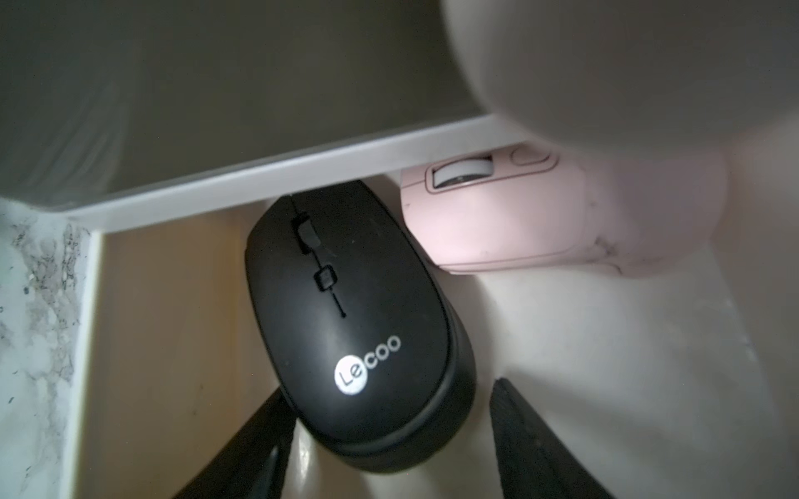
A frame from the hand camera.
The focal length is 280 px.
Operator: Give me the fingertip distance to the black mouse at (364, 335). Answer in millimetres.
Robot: 27 millimetres
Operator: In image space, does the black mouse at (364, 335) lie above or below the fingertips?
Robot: above
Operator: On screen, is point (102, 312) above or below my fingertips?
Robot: above
